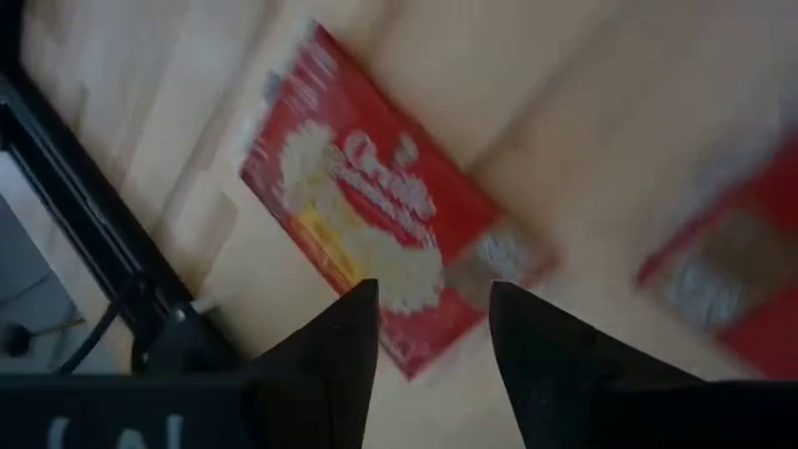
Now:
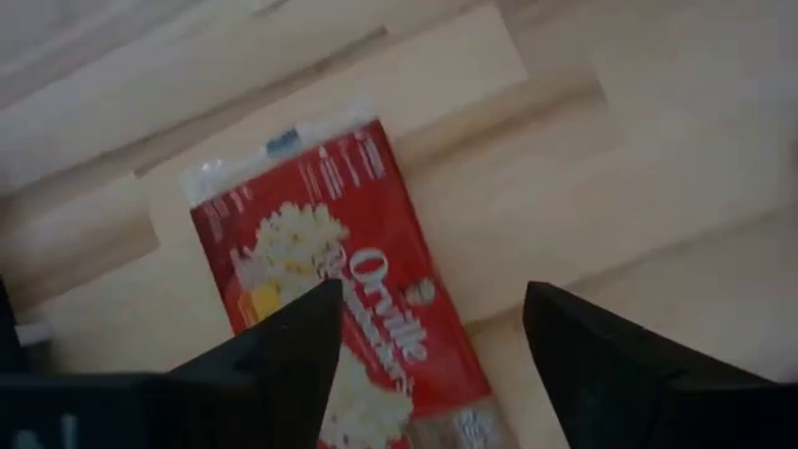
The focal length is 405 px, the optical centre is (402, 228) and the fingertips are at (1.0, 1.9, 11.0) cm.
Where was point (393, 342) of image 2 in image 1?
[406, 207]
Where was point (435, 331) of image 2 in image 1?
[433, 182]
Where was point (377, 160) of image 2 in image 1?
[329, 59]
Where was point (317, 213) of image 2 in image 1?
[308, 129]
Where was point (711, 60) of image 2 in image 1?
out of view
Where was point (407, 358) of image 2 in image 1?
[422, 217]
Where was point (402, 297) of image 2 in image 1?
[394, 162]
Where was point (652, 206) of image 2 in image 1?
out of view
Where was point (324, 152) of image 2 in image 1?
[294, 78]
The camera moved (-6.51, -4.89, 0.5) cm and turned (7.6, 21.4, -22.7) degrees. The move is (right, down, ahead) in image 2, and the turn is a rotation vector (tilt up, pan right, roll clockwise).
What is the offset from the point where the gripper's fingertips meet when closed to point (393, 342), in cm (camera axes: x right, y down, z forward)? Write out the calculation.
Match in image 1: (406, 207)
Lens distortion: small
Without the rotation = (406, 207) rotated by (-7.6, -21.4, 22.7) degrees = (249, 232)
Shift in x = 249 - 393 = -144 px
Pixels from centre = 249 - 402 = -153 px
Depth = (focal length * move right - pixels from centre * move ahead) / shift = (405 * (-6.51) - (-153) * 0.5) / (-144) = (-2636.55 - (-76.5)) / (-144) = -2560.05 / (-144) = 17.8 cm
Right of the camera = (x - centre x) * depth / focal length = (393 - 402) * 17.8 / 405 = -0.4 cm
Down from the camera = (y - centre y) * depth / focal length = (342 - 228) * 17.8 / 405 = 5.0 cm
Offset = (right, down, depth) - fingertips = (-0.4, 5.0, 17.8) - (1.0, 1.9, 11.0) = (-1.4, 3.1, 6.8) cm
If I closed now, would that point be between the fingertips? no
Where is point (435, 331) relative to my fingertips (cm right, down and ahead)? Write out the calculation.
Match in image 1: (433, 182)
Lens distortion: small
Without the rotation = (433, 182) rotated by (-7.6, -21.4, 22.7) degrees = (288, 220)
Shift in x = 288 - 435 = -147 px
Pixels from centre = 288 - 402 = -114 px
Depth = (focal length * move right - pixels from centre * move ahead) / shift = (405 * (-6.51) - (-114) * 0.5) / (-147) = (-2636.55 - (-57)) / (-147) = -2579.55 / (-147) = 17.5 cm
Right of the camera = (x - centre x) * depth / focal length = (435 - 402) * 17.5 / 405 = 1.4 cm
Down from the camera = (y - centre y) * depth / focal length = (331 - 228) * 17.5 / 405 = 4.5 cm
Offset = (right, down, depth) - fingertips = (1.4, 4.5, 17.5) - (1.0, 1.9, 11.0) = (0.4, 2.6, 6.5) cm
If I closed now, would that point be between the fingertips? no
